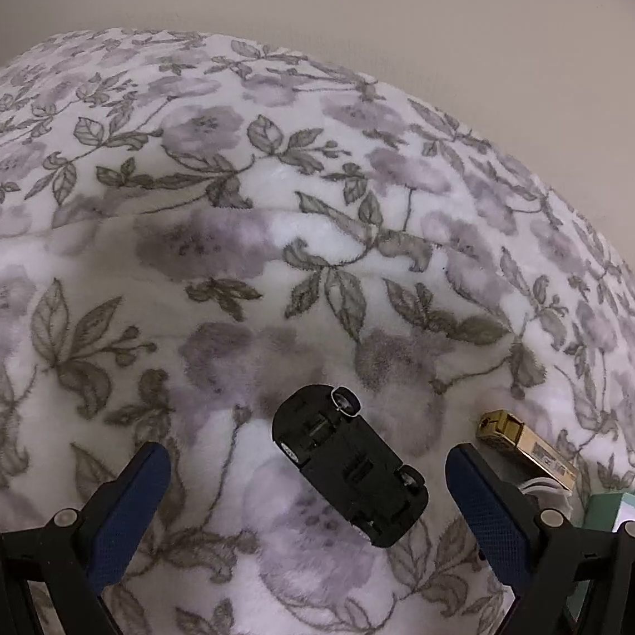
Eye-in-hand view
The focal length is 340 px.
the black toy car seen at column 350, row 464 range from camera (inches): 5
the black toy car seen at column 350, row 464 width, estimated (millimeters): 33
